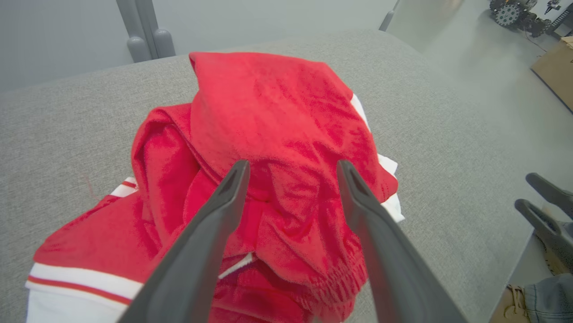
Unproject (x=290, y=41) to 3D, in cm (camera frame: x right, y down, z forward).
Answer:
(0.9, -20.9, 40.1)

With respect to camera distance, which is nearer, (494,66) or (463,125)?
(463,125)

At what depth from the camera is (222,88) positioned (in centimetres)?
15.0

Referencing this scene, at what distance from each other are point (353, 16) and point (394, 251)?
1004 mm

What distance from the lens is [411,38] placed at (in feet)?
5.510

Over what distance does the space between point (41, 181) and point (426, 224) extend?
36.8 centimetres

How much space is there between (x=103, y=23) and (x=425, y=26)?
2.322 meters

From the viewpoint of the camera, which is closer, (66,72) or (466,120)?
(466,120)

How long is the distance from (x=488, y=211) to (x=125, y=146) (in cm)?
42.9

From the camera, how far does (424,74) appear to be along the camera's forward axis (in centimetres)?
43.2

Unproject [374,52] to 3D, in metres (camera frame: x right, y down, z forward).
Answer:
(0.177, -0.204, 0.433)

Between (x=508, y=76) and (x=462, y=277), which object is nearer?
(x=462, y=277)

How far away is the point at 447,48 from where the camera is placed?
1702 millimetres

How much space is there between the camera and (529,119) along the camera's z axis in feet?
4.367

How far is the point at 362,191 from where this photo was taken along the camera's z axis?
0.085 meters

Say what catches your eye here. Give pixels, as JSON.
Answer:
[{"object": "cardboard box", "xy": [555, 67]}]

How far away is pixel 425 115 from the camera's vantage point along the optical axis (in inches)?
13.67

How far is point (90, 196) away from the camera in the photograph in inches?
6.88
